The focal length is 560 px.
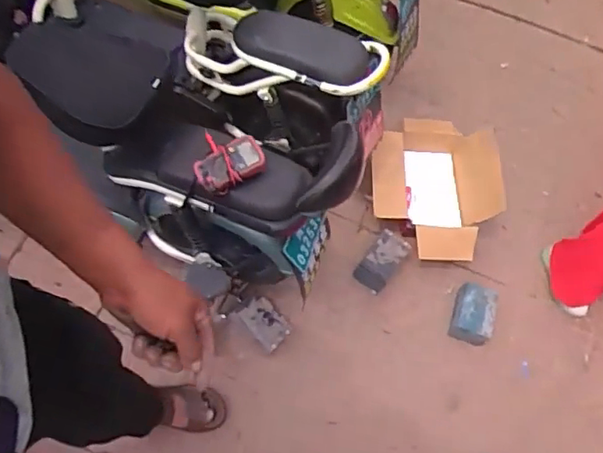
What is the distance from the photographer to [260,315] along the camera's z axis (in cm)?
153.2

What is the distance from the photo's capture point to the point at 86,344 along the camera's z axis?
831mm

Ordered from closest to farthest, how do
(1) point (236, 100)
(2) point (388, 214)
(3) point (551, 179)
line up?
(1) point (236, 100), (2) point (388, 214), (3) point (551, 179)

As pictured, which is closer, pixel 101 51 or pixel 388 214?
pixel 101 51

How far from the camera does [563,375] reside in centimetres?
170.4

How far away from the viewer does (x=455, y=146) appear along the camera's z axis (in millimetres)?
1870

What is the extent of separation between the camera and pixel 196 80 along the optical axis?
4.950 ft

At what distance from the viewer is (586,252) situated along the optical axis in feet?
5.356

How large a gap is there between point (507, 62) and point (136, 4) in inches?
54.70

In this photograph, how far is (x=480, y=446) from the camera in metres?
1.600

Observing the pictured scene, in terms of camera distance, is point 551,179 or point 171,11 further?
point 551,179

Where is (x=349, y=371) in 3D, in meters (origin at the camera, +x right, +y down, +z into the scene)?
(0.140, 0.418, 1.629)

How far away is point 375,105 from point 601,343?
3.468ft

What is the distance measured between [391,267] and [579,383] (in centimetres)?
67.0

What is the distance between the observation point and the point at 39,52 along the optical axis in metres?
1.022

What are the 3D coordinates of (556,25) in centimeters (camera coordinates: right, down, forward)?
(107.3, -84.5, 237.5)

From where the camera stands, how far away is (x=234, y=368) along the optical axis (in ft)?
5.224

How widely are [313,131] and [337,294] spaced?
1.675 feet

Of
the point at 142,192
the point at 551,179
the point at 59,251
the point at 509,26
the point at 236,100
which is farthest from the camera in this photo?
the point at 509,26

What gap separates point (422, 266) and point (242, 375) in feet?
2.097

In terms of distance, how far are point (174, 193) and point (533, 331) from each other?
1207mm

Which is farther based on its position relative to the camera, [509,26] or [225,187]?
[509,26]

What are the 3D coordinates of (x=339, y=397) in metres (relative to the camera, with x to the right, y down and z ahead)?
(0.108, 0.482, 1.590)
